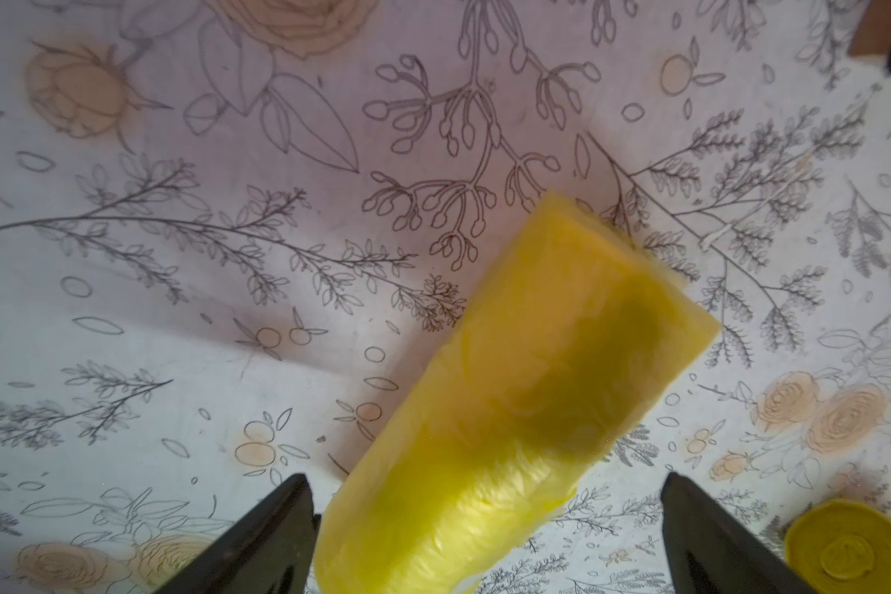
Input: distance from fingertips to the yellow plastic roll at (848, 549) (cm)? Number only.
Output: 19.9
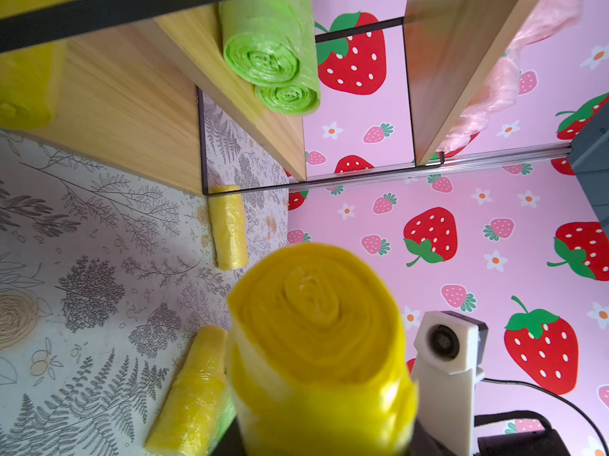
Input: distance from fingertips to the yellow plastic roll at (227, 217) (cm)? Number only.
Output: 36.4
